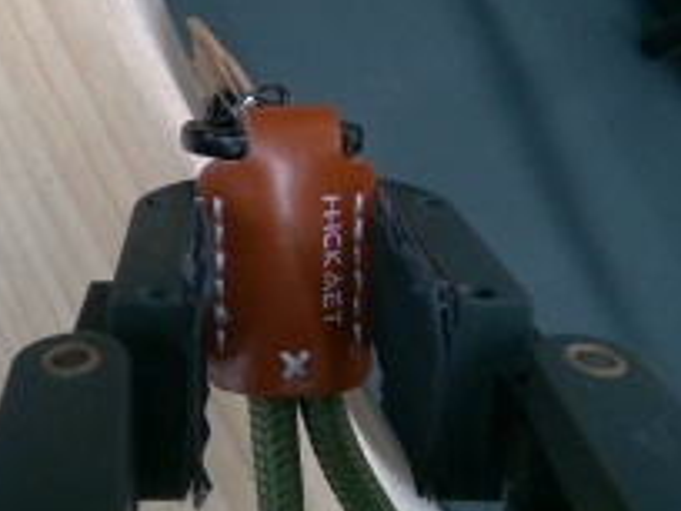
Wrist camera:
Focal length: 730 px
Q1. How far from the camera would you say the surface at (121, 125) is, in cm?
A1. 23.4 cm

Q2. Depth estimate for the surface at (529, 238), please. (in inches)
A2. 9.9 in

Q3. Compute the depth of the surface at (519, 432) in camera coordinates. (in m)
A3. 0.076 m

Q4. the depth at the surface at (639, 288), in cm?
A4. 25.7 cm

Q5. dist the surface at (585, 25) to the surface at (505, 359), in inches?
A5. 8.3 in

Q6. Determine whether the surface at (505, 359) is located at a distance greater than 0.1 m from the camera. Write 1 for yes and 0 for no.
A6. 0

